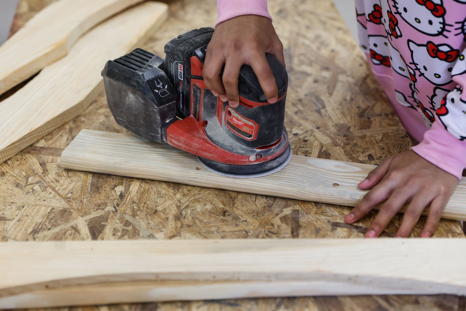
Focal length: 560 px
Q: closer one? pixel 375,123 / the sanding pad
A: The sanding pad.
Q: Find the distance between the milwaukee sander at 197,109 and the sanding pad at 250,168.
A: Roughly 4.2 in.
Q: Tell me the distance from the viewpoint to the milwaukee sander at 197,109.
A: Roughly 30.2 in.
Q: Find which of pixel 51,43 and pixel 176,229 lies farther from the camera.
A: Pixel 51,43.
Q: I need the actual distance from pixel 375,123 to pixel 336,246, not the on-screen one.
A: Roughly 11.7 in.
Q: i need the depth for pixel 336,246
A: Roughly 26.0 in.
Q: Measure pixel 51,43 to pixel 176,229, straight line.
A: Roughly 18.5 in.
